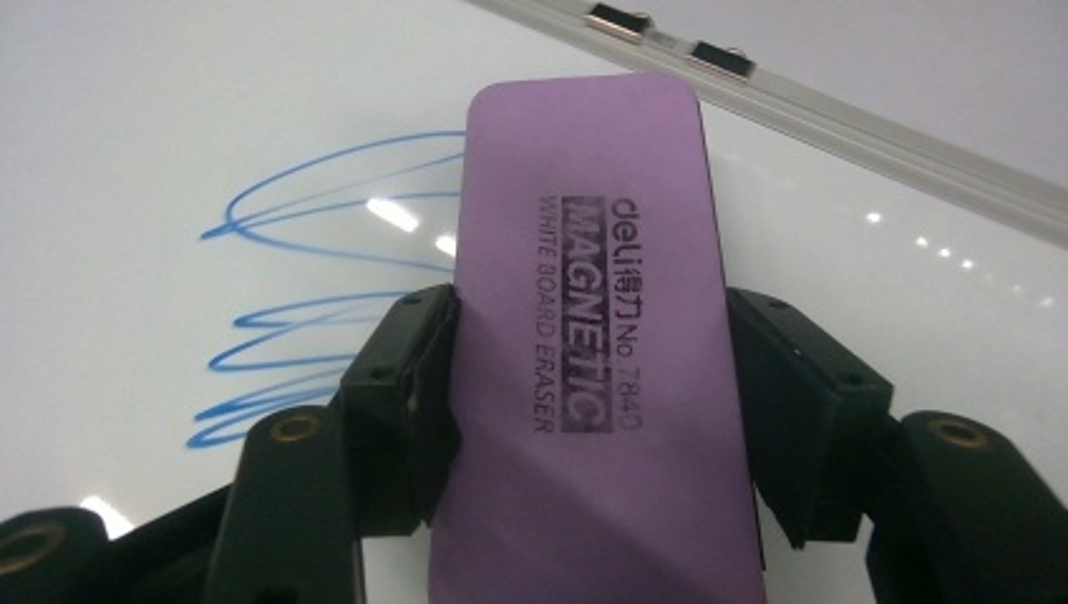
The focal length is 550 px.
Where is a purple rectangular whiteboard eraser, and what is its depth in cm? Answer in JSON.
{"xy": [595, 509], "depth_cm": 7.8}
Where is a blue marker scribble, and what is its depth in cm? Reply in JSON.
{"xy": [301, 215], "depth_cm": 14.3}
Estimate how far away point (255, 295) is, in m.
0.134
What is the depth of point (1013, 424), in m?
0.120
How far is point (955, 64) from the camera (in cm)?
17.3
